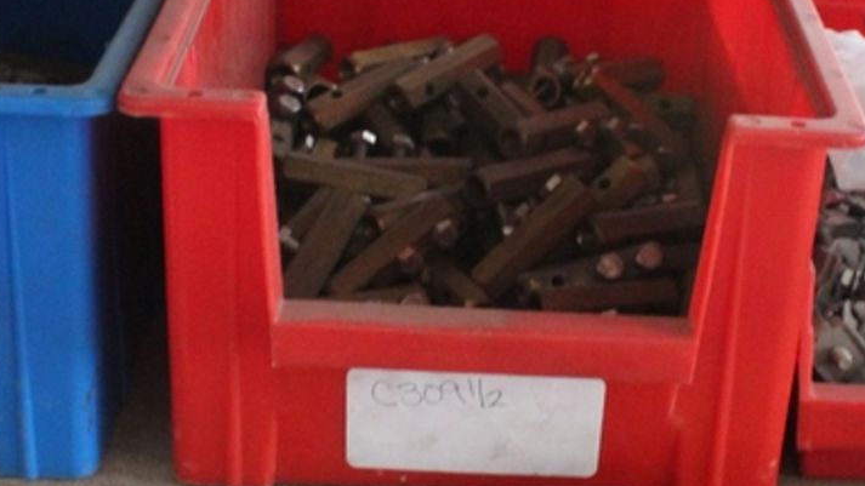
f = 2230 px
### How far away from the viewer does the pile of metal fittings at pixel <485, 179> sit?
36.6 inches

